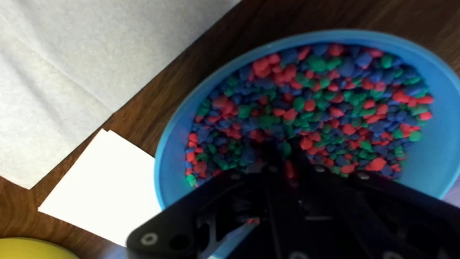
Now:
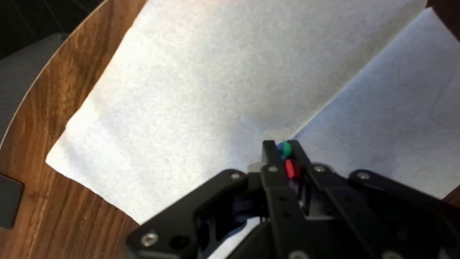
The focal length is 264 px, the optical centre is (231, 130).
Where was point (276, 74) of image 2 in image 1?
out of view
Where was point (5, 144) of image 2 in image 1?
out of view
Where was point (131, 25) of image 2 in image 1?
out of view
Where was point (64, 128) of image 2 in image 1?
out of view
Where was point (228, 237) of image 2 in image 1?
moved
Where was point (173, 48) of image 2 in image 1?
out of view
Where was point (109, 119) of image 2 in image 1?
out of view
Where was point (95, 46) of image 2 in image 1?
out of view
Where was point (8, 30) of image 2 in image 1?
out of view
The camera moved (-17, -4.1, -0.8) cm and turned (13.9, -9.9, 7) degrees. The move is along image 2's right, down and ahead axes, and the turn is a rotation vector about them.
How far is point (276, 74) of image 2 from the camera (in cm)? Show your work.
Same point in image 1: out of view, so can't triangulate
Estimated depth ≈ 16.7 cm
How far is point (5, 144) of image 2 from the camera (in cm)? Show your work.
Same point in image 1: out of view, so can't triangulate
Estimated depth ≈ 19.3 cm
